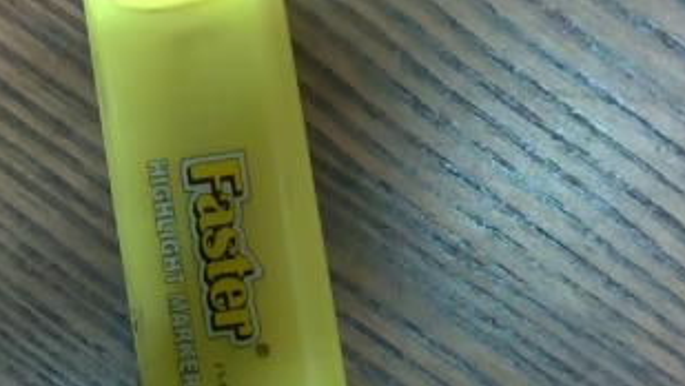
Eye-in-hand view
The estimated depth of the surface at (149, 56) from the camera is 79 millimetres.
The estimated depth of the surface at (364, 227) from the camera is 98 millimetres.
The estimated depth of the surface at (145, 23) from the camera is 79 millimetres.
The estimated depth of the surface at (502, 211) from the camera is 99 millimetres.
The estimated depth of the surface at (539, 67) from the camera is 98 millimetres.
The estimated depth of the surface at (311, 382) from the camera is 80 millimetres.
